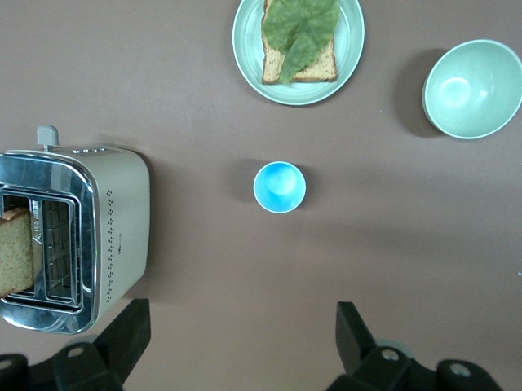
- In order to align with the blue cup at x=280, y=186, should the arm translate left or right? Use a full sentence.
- Measured against the claw, the blue cup at x=280, y=186 lies right.
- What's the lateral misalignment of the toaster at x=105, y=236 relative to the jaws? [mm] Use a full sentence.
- The side offset from the fingertips to the toaster at x=105, y=236 works out to 203 millimetres to the left.
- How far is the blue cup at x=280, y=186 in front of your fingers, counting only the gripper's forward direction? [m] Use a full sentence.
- Along the tool axis, the blue cup at x=280, y=186 sits beyond the tool tip by 0.389 metres.
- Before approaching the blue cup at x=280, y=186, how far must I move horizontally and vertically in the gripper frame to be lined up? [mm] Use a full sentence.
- Aligning the claw with the blue cup at x=280, y=186 in the gripper's frame takes 38 millimetres to the right and 49 millimetres up.
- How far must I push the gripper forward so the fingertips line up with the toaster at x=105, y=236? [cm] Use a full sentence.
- In the gripper's forward direction, the gap from the tips to the toaster at x=105, y=236 measures 25.9 centimetres.
